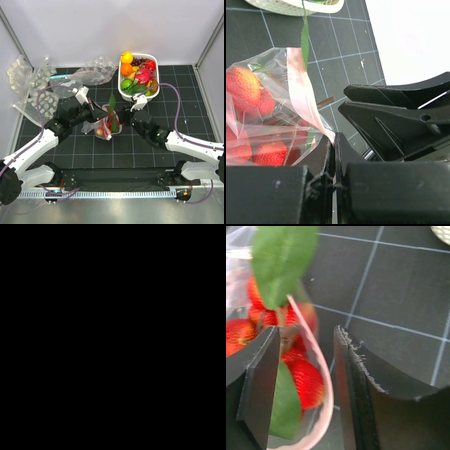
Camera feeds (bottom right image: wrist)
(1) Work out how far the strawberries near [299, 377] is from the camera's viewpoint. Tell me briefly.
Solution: Maybe 199 mm.
